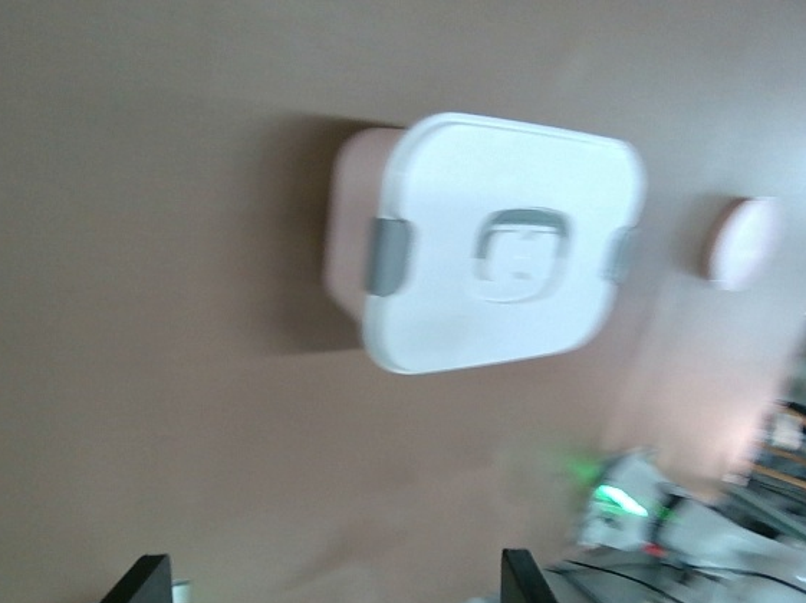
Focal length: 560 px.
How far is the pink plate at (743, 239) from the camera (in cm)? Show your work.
Actual size: about 18.9 cm
Edge pixels: (715, 285), (771, 198)
Size in the image = sqrt((771 - 715)^2 + (285 - 198)^2) = 103 px
Depth = focal length * actual size / size in the image = 560 * 18.9 / 103 = 102.8 cm
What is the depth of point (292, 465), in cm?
70.3
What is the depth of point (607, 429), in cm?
109.4
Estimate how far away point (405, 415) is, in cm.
77.6
